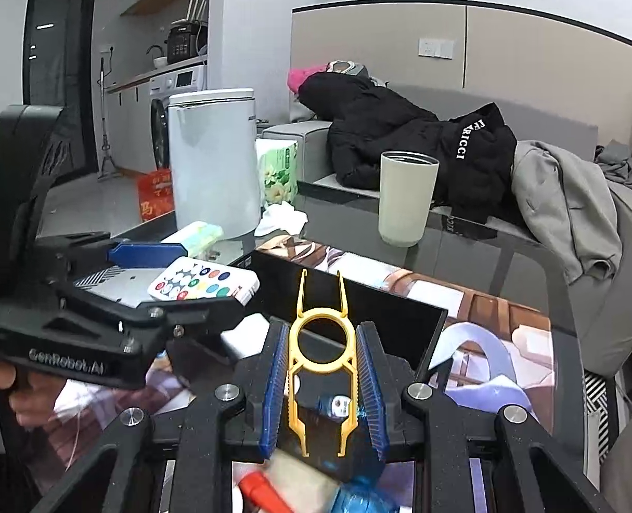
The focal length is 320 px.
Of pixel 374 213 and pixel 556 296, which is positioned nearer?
pixel 556 296

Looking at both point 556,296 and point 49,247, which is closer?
point 49,247

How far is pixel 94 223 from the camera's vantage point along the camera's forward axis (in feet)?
5.478

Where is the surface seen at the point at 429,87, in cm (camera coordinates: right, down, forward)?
(52.9, -78.9, 127.1)

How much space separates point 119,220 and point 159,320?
198.1cm

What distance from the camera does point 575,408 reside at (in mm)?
193

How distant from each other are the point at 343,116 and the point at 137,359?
3.658 feet

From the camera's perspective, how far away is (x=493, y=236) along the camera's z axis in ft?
1.684

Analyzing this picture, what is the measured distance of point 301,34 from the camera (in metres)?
1.557

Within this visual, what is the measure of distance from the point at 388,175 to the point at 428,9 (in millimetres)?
1361

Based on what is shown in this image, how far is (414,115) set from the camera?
1137mm

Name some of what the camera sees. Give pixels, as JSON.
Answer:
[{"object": "thin yellow plastic clip", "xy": [321, 362]}]

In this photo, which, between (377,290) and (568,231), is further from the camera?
(568,231)

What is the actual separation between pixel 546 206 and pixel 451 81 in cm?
89.8

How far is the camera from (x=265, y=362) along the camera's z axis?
3.74 inches

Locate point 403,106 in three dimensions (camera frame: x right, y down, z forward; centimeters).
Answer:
(34.6, -59.2, 113.0)

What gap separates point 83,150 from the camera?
7.671 ft

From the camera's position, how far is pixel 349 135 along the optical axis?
0.994 metres
